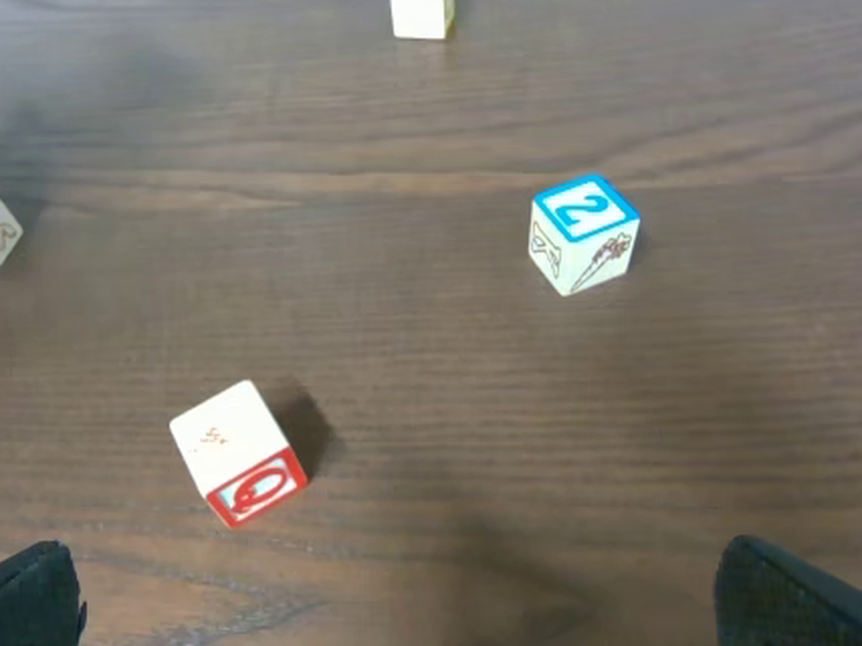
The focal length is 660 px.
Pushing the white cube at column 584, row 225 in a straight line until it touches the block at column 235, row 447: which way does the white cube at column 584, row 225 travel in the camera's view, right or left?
left
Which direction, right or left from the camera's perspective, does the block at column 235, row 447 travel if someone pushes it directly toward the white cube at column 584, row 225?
right
